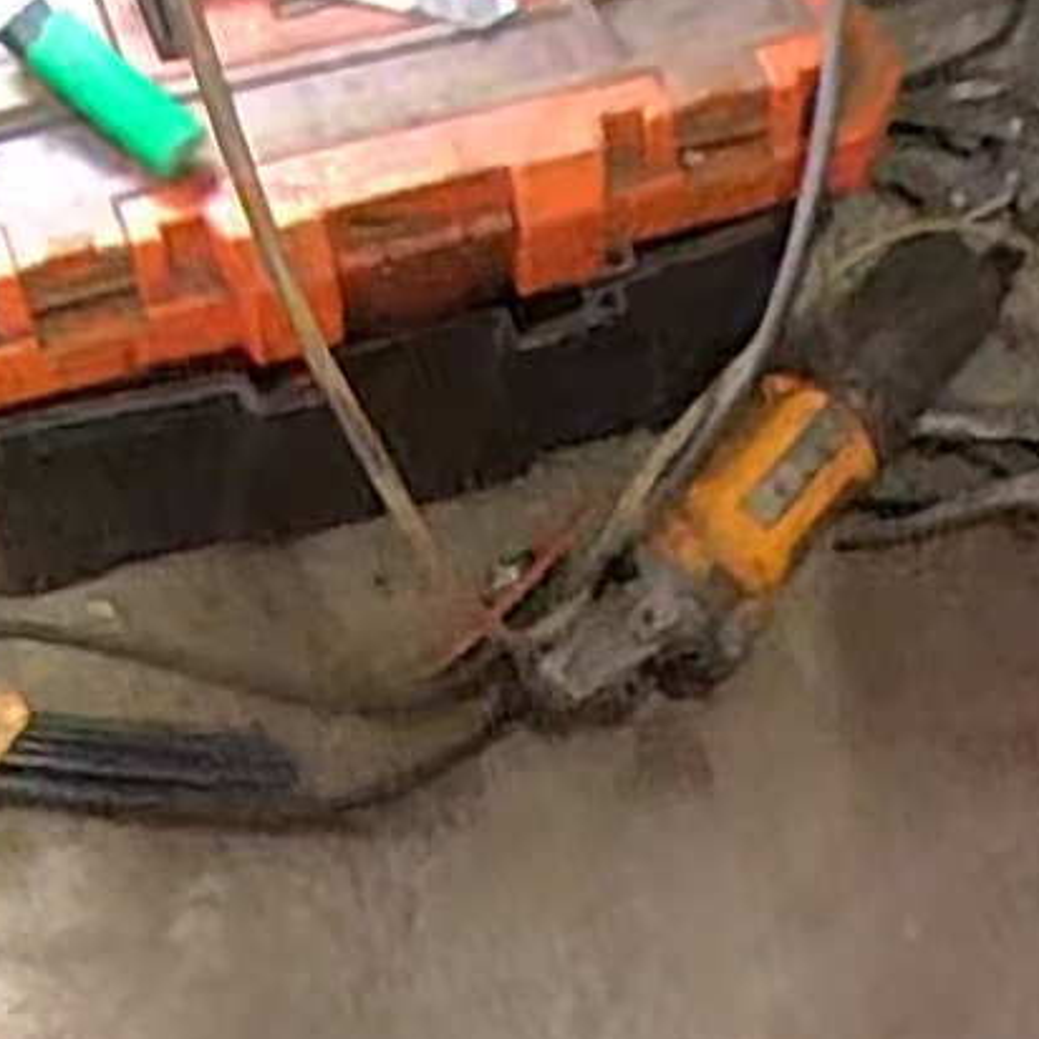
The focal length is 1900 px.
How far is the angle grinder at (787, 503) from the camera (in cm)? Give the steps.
Endpoints: (955, 234), (567, 723)
True size ≈ 25.4 cm
Size in pixels = √((955 - 567)² + (723 - 234)²) = 624 px
Distance from the camera = focal length · true size / size in pixels = 1900 · 25.4 / 624 = 77.3 cm
